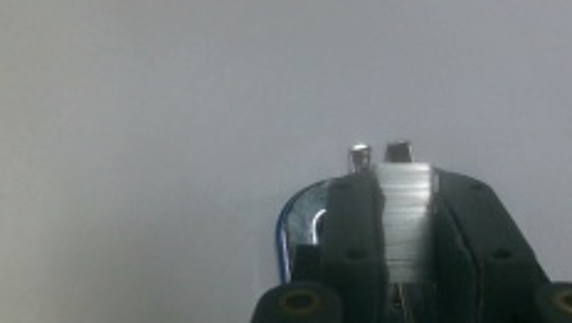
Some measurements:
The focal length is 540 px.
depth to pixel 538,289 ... 0.066 m.
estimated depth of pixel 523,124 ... 0.165 m.
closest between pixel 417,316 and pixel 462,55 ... Pixel 417,316.
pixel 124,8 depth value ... 0.204 m.
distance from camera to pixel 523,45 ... 0.178 m.
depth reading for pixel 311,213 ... 0.132 m.
